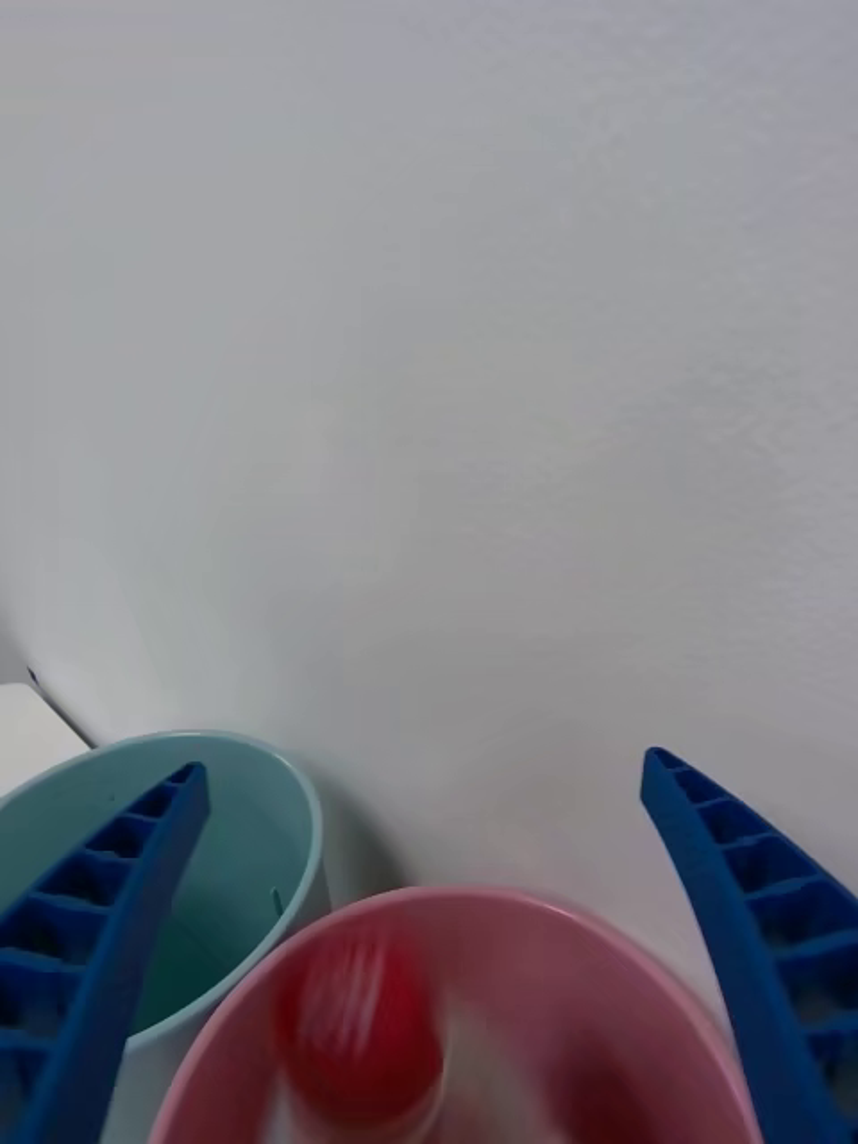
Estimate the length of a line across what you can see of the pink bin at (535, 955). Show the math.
True size ≈ 15.3 cm
Edge pixels: (215, 1016), (708, 1016)
Apparent size = 708 - 215 = 493 px
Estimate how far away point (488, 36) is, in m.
0.155
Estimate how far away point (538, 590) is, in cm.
20.5
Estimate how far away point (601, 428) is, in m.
0.171
